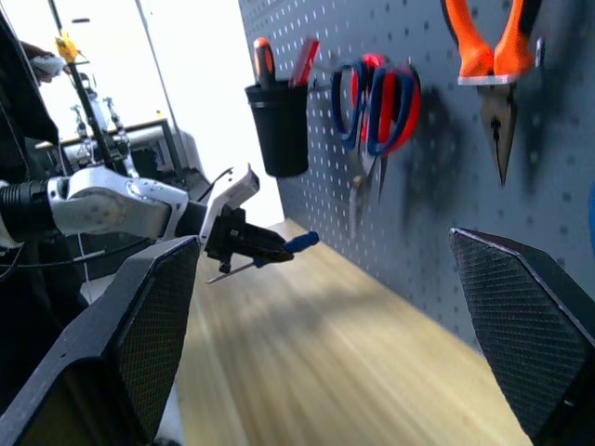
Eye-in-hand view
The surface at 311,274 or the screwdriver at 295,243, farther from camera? The surface at 311,274 is the farther one.
